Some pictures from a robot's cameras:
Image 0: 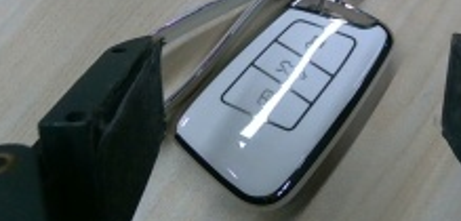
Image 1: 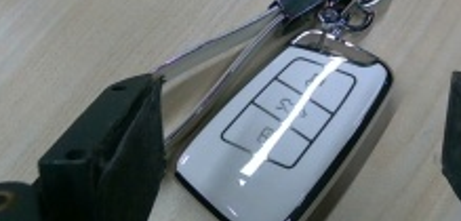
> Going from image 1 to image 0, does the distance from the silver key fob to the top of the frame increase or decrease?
Decrease
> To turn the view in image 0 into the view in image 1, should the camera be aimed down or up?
Up
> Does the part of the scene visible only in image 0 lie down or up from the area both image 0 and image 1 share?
Down
